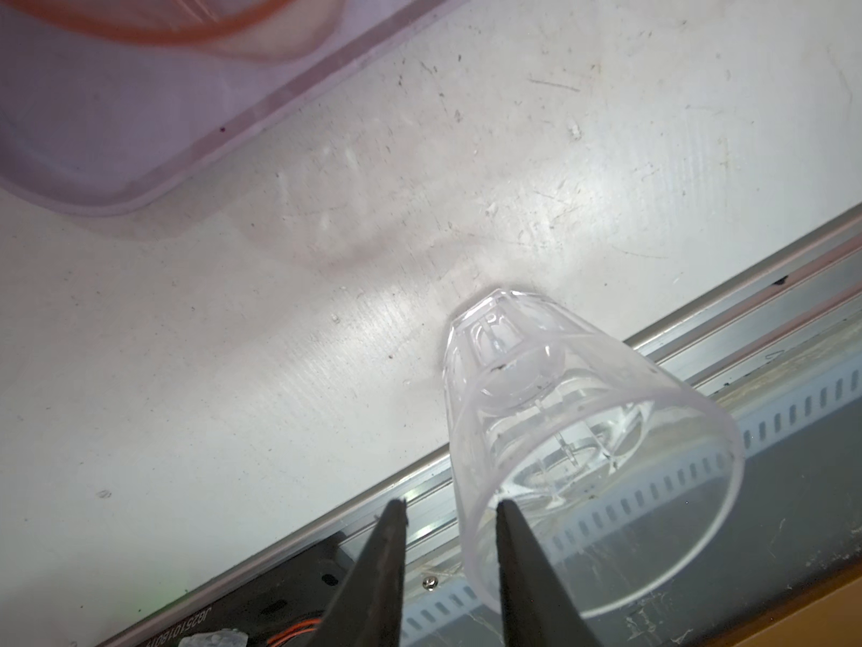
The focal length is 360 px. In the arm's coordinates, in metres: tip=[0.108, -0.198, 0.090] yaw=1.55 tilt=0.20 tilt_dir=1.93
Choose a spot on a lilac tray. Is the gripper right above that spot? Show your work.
Lilac tray: at (83, 119)
Where the gripper would land: (412, 361)
Offset right in the image: about -0.101 m
Offset up in the image: about 0.093 m
Image right, in the arm's axes = (cos(yaw), sin(yaw)) = (cos(1.55), sin(1.55)) = (0.021, 1.000)
Image up, in the arm's axes = (-sin(yaw), cos(yaw)) = (-1.000, 0.021)
Move = offset right * image right + offset up * image up = -0.101 * (0.021, 1.000) + 0.093 * (-1.000, 0.021) = (-0.095, -0.099) m
Target = tip + move = (0.108, -0.198) + (-0.095, -0.099) = (0.013, -0.297) m
Distance to move = sqrt((-0.095)^2 + (-0.099)^2) = 0.137 m
Lined up (within 0.02 m)? 0.137 >= 0.02, so no
